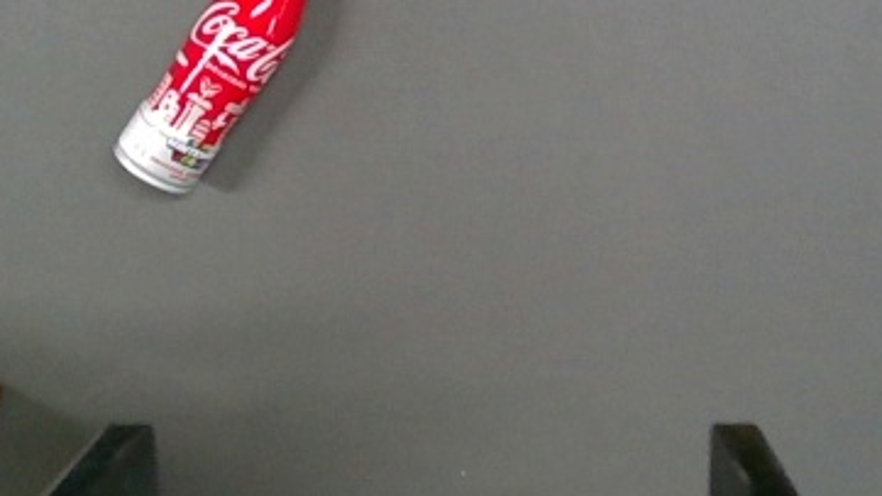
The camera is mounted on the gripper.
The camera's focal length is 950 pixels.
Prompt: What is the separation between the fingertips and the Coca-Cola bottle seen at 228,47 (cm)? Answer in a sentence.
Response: From the fingertips, the distance to the Coca-Cola bottle seen at 228,47 comes to 42.9 centimetres.

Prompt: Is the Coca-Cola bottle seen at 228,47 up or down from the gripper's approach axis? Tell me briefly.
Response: The gripper should go up.

